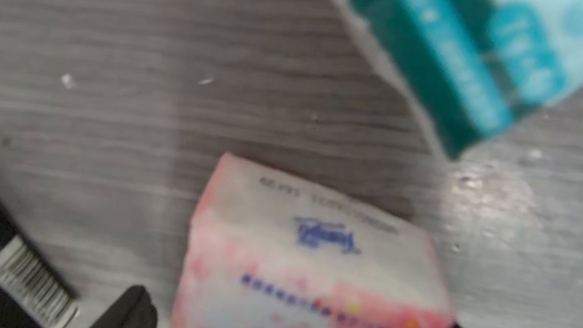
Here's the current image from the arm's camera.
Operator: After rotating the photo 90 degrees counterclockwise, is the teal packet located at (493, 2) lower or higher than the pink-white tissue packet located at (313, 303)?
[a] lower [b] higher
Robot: [b]
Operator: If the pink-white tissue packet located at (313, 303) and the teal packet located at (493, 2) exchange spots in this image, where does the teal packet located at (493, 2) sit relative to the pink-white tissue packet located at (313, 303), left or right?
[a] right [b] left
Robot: [b]
